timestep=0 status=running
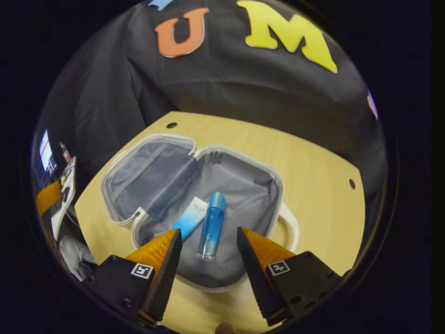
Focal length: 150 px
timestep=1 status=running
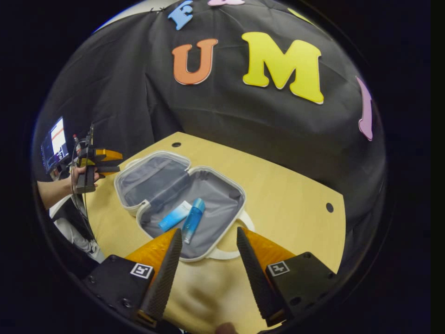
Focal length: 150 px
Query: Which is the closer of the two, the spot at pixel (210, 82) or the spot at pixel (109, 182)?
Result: the spot at pixel (109, 182)
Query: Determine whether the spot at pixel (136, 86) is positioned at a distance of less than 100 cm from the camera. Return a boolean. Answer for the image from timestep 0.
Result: true
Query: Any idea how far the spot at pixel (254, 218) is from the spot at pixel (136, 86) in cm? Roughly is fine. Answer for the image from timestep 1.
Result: 84 cm
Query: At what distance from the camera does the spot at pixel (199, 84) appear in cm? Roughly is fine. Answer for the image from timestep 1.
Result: 57 cm
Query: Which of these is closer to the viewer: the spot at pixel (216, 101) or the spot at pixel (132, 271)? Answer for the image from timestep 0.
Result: the spot at pixel (132, 271)
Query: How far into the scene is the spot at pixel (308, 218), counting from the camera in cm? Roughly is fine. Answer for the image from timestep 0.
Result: 30 cm
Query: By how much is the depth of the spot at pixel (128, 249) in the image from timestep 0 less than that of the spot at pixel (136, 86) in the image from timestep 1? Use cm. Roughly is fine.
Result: 33 cm
